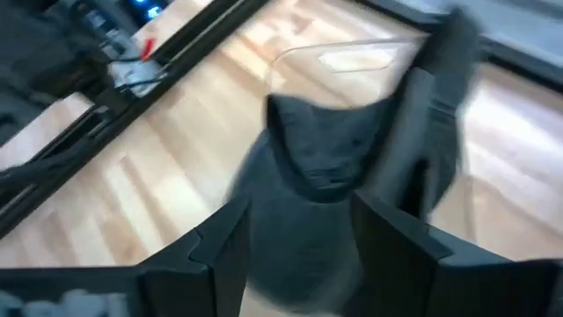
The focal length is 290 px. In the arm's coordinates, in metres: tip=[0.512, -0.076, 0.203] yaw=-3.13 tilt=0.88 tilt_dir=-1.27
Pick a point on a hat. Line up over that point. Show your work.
Hat: at (325, 167)
Spot straight below the gripper: (356, 266)
Offset right in the image ~ -0.014 m
Offset up in the image ~ 0.082 m
Image right, in the arm's axes = (cos(yaw), sin(yaw)) = (cos(-3.13), sin(-3.13)) = (-1.000, -0.012)
Image up, in the arm's axes = (-sin(yaw), cos(yaw)) = (0.012, -1.000)
Move = offset right * image right + offset up * image up = -0.014 * (-1.000, -0.012) + 0.082 * (0.012, -1.000) = (0.015, -0.082) m
New position = tip + move = (0.512, -0.076) + (0.015, -0.082) = (0.527, -0.158) m
Distance to move = sqrt(0.015**2 + (-0.082)**2) = 0.083 m
Lined up to begin with (within 0.02 m)? 0.083 >= 0.02, so no
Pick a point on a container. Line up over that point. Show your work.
Container: at (352, 56)
Spot straight below the gripper: (356, 266)
Offset right in the image ~ 0.026 m
Offset up in the image ~ 0.271 m
Image right, in the arm's axes = (cos(yaw), sin(yaw)) = (cos(-3.13), sin(-3.13)) = (-1.000, -0.012)
Image up, in the arm's axes = (-sin(yaw), cos(yaw)) = (0.012, -1.000)
Move = offset right * image right + offset up * image up = 0.026 * (-1.000, -0.012) + 0.271 * (0.012, -1.000) = (-0.023, -0.271) m
New position = tip + move = (0.512, -0.076) + (-0.023, -0.271) = (0.489, -0.347) m
Distance to move = sqrt((-0.023)**2 + (-0.271)**2) = 0.272 m
Lined up to begin with (within 0.02 m)? 0.272 >= 0.02, so no
